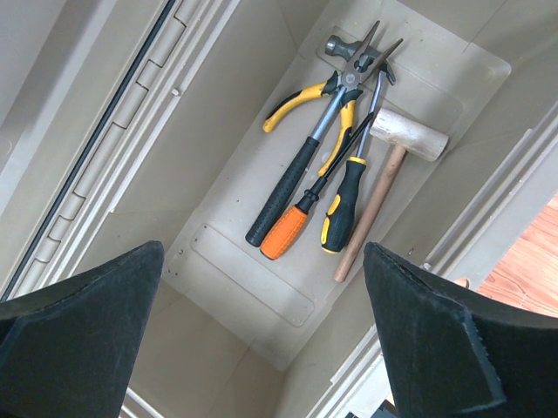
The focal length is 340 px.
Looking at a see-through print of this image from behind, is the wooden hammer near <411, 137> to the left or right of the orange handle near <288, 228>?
left
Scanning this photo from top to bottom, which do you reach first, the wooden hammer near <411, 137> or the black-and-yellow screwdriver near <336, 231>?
the wooden hammer
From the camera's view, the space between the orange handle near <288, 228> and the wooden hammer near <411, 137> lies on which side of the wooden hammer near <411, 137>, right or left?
left
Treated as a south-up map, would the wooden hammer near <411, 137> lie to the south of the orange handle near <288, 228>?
yes
